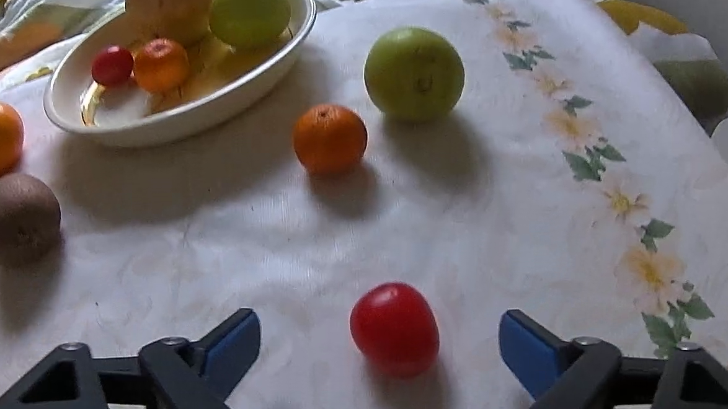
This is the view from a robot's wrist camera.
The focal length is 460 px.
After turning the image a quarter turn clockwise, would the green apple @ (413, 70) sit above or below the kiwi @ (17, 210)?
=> below
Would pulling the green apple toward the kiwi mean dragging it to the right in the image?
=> no
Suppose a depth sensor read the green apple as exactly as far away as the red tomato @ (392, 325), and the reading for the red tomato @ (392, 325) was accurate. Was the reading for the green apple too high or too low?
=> too low
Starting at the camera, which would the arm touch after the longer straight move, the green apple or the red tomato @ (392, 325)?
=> the green apple
